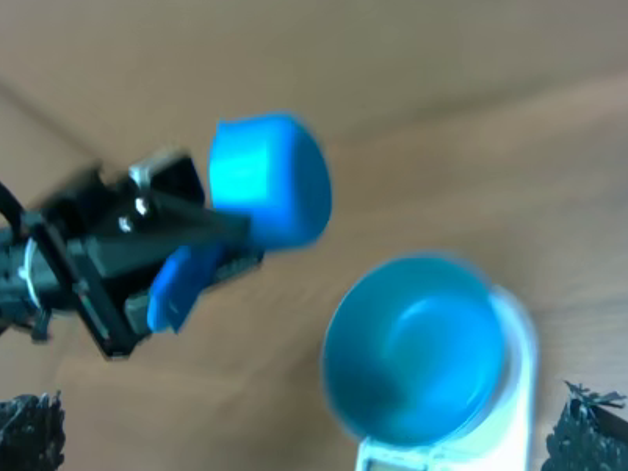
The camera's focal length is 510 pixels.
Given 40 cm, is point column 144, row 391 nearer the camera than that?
No.
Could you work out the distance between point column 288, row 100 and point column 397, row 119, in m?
0.158 m.
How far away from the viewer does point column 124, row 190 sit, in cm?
29.2 cm.
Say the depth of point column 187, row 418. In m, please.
0.689 m.
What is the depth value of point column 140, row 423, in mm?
746 mm.
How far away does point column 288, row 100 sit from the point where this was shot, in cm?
73.5 cm.
